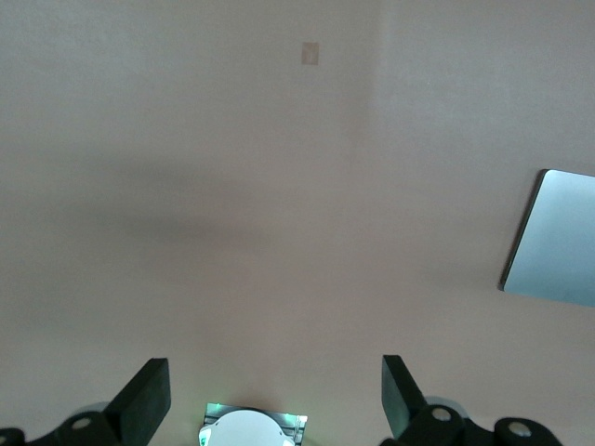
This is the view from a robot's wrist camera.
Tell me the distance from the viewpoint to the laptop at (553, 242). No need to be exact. 574 mm
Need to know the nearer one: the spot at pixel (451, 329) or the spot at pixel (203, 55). the spot at pixel (203, 55)
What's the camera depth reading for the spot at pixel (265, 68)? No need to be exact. 512 mm
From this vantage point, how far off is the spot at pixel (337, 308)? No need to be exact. 621 mm
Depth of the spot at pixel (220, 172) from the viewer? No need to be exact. 556 mm
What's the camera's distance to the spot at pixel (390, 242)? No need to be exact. 585 mm
